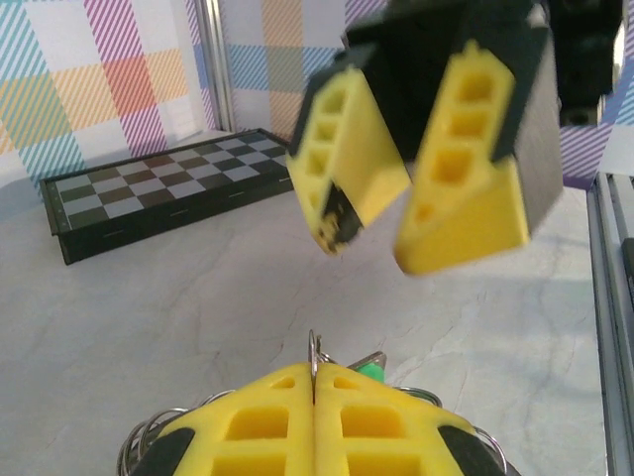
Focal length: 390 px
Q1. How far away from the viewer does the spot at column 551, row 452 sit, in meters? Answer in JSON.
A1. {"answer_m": 0.249}

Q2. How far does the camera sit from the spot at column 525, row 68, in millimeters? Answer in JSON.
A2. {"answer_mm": 98}

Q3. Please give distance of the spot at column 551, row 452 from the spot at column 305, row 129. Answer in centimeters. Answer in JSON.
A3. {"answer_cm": 25.9}

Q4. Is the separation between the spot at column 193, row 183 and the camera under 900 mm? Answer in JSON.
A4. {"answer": true}

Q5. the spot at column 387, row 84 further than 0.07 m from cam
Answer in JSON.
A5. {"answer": true}

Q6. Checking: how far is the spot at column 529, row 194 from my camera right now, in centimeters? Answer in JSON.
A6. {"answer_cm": 10.2}

